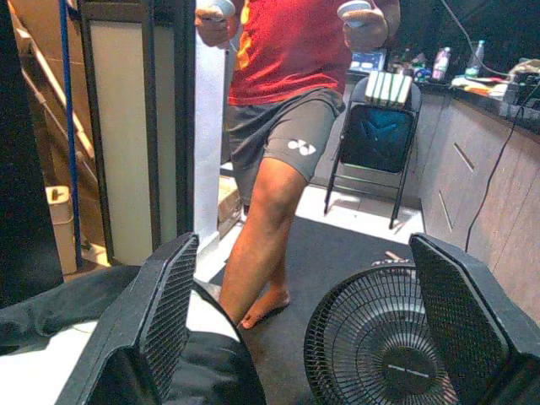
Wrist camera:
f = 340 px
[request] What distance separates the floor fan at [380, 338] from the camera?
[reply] 56.4cm
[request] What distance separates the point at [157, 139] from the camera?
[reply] 105.5cm
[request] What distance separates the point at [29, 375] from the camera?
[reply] 35.8cm
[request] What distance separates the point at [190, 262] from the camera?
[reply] 10.5cm
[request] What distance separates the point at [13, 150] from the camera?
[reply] 44.6cm
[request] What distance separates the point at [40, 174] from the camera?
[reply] 48.8cm
